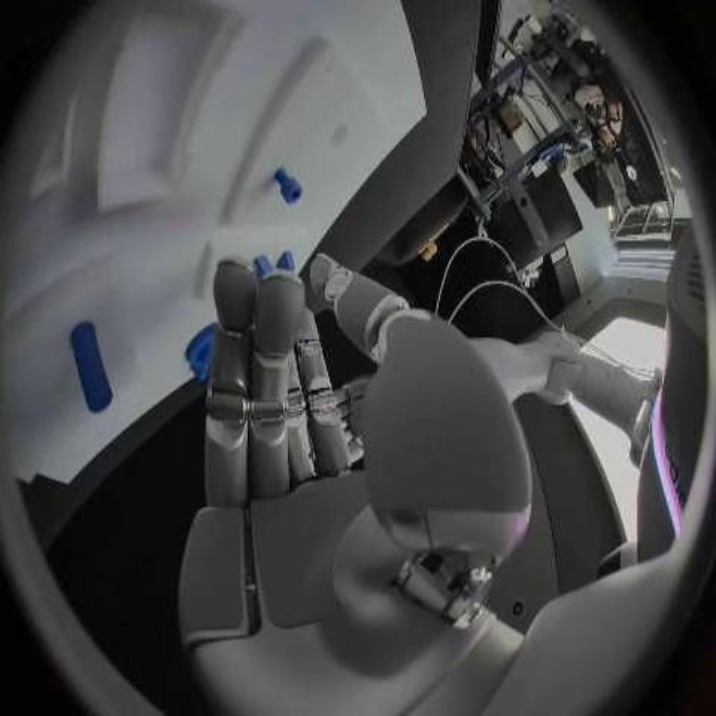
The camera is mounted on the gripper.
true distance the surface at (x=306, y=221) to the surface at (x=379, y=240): 382mm.
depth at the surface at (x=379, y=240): 526mm.
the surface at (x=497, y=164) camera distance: 1107mm.
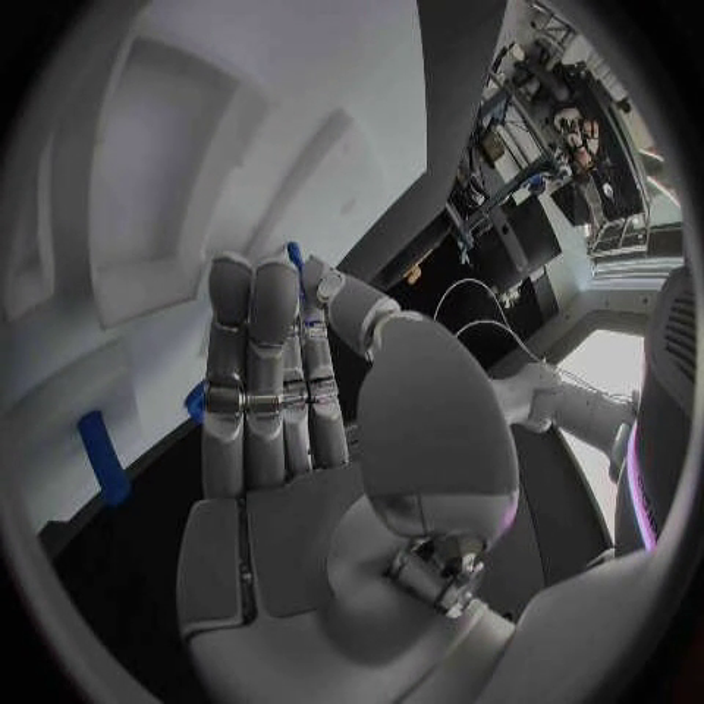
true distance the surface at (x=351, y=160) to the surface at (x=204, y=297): 110mm.
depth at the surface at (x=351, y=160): 97mm.
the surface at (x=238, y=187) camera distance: 63mm.
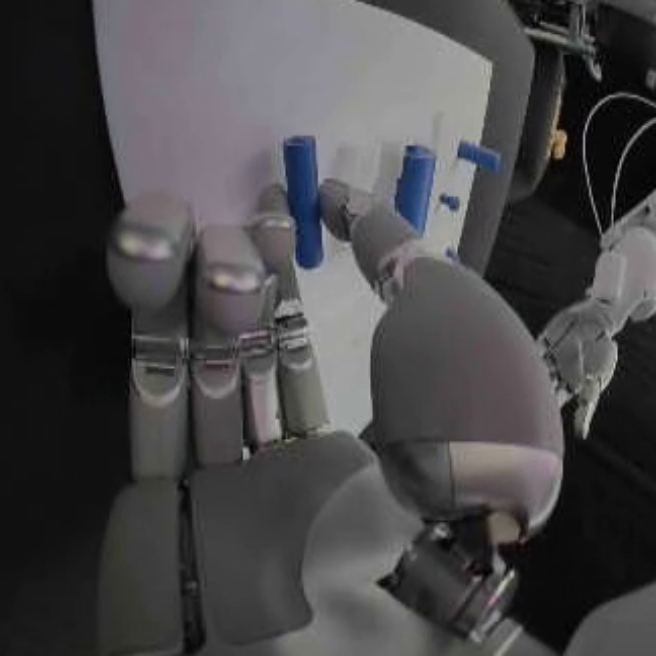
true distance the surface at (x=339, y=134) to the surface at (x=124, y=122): 106mm.
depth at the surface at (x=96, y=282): 87mm.
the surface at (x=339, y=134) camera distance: 132mm.
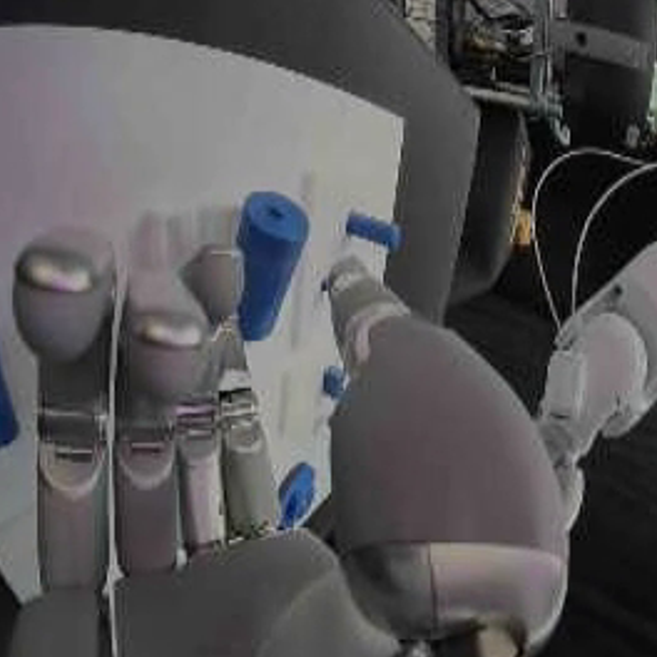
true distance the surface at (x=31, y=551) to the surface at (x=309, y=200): 248mm.
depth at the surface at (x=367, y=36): 236mm.
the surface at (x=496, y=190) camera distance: 1254mm.
